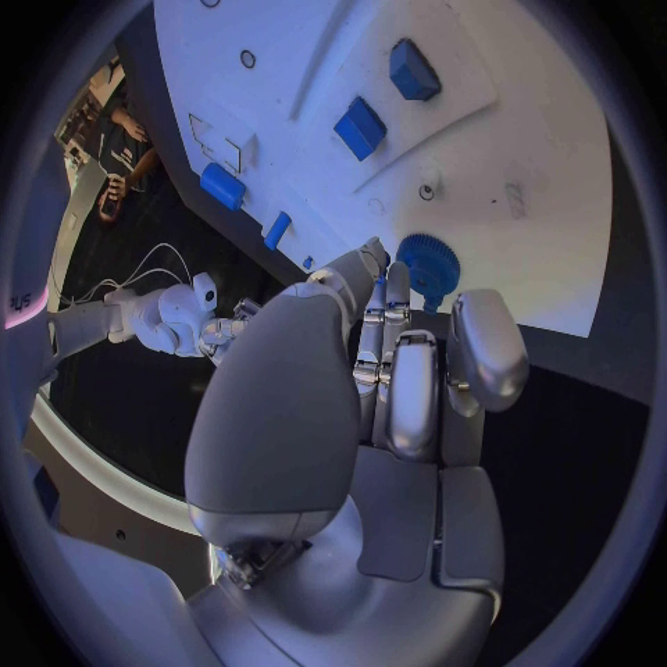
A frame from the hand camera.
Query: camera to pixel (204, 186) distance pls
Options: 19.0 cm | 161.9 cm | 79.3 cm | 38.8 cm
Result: 19.0 cm
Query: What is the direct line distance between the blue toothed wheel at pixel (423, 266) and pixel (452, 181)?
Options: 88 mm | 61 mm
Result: 61 mm
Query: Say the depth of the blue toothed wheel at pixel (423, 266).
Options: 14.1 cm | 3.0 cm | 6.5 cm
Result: 14.1 cm
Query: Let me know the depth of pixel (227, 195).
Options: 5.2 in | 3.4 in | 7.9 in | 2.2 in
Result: 7.9 in
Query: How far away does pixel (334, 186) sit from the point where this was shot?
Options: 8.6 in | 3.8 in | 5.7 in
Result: 5.7 in
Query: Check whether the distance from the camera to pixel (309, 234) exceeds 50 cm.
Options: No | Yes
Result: No
